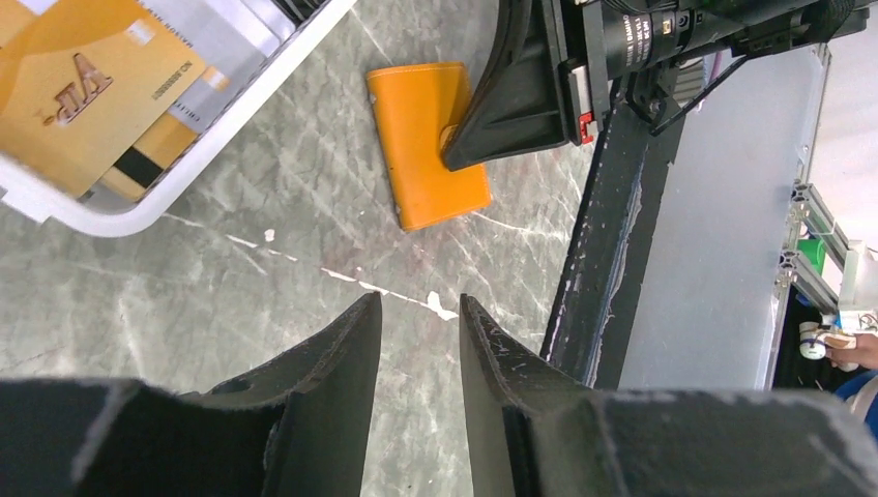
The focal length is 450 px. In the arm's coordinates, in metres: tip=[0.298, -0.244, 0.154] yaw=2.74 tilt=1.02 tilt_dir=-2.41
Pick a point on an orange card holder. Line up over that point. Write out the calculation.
Orange card holder: pixel (421, 93)
Spot straight below the gripper: (293, 277)
Offset right in the picture ≈ 0.080 m
Offset up in the picture ≈ 0.121 m
Picture right, in the arm's axes = (cos(yaw), sin(yaw)) = (cos(2.74), sin(2.74)) = (-0.920, 0.391)
Picture up, in the arm's axes = (-sin(yaw), cos(yaw)) = (-0.391, -0.920)
Move = offset right × picture right + offset up × picture up = 0.080 × (-0.920, 0.391) + 0.121 × (-0.391, -0.920) = (-0.121, -0.080) m
Target = tip + move = (0.298, -0.244) + (-0.121, -0.080) = (0.177, -0.324) m
Length of the move = √((-0.121)² + (-0.080)²) = 0.145 m
Lined up before the move (within 0.02 m)? 0.145 ≥ 0.02, so no
